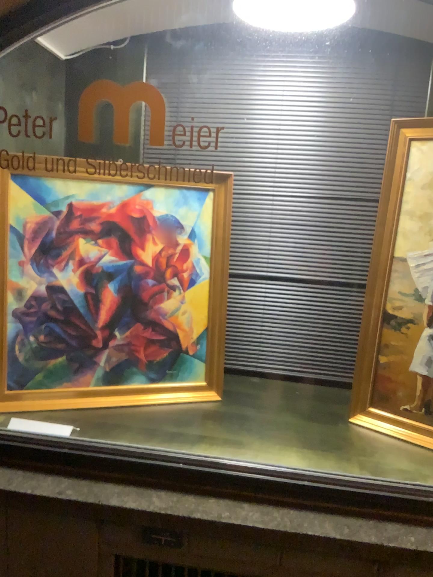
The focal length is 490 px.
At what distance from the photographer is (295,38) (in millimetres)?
1932

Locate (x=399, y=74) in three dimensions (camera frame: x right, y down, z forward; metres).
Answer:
(0.76, -0.86, 2.01)

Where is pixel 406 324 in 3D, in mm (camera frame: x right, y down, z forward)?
(681, 152, 1739)

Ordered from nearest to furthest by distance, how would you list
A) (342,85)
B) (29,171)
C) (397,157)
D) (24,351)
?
(397,157), (29,171), (24,351), (342,85)

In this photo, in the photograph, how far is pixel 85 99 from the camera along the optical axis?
4.36ft

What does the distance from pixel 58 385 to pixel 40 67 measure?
1.26m

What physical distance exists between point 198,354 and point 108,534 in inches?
24.8

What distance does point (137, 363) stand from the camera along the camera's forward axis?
183 centimetres

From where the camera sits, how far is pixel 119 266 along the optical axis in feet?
5.56

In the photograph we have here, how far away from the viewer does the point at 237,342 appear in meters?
1.83

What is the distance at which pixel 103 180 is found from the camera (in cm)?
133

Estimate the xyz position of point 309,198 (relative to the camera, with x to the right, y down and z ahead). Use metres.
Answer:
(0.25, -0.23, 1.30)

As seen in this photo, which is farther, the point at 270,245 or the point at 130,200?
the point at 130,200

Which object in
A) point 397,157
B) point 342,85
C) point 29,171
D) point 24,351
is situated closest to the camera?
point 397,157

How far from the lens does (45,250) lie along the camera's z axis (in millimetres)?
1762

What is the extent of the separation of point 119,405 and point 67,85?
1431 mm

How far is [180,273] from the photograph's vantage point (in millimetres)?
1649

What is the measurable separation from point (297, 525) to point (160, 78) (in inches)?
67.3

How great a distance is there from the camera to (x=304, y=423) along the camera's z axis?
5.83 ft

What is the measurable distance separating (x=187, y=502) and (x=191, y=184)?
87 centimetres

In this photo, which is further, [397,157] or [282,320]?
[282,320]

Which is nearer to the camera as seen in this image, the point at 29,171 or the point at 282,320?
the point at 29,171

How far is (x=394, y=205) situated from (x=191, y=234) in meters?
0.78
